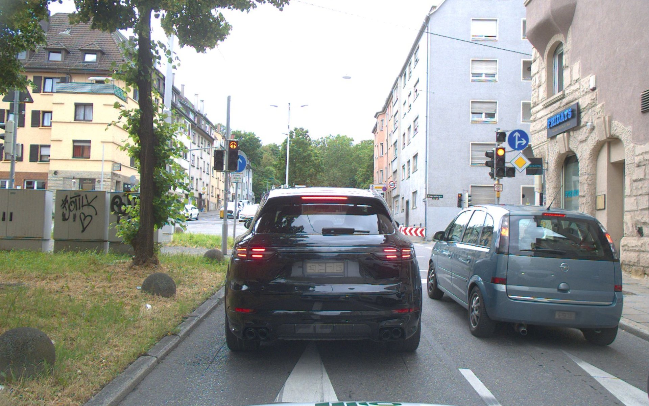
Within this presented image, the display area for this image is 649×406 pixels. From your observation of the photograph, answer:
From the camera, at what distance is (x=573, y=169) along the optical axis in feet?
53.3

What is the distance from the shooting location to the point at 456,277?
302 inches

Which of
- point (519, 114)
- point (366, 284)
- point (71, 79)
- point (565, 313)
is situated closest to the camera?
point (366, 284)

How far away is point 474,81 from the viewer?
36.7m

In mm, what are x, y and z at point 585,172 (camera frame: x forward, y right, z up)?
(14440, 6777, 693)

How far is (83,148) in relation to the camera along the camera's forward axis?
165ft

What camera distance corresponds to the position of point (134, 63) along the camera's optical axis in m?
9.89

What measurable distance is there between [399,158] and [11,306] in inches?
1802

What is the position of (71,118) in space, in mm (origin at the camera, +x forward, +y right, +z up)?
(46347, -21914, 6576)

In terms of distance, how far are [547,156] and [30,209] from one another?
47.6 ft

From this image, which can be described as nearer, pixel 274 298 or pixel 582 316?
pixel 274 298

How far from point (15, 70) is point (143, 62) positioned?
220cm

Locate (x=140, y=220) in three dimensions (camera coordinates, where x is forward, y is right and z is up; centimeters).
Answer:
(1029, -357, -38)

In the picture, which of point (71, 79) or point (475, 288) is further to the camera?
point (71, 79)

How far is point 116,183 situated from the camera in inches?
1849

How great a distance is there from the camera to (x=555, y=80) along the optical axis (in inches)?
669

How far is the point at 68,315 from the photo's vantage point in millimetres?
6164

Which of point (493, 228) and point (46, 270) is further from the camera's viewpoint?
point (46, 270)

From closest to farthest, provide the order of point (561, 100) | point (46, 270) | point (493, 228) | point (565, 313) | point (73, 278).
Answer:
point (565, 313)
point (493, 228)
point (73, 278)
point (46, 270)
point (561, 100)

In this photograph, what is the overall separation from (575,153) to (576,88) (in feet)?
5.73

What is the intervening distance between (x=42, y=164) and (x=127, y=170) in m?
7.49

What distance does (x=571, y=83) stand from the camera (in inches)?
605

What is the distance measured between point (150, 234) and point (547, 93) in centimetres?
1285
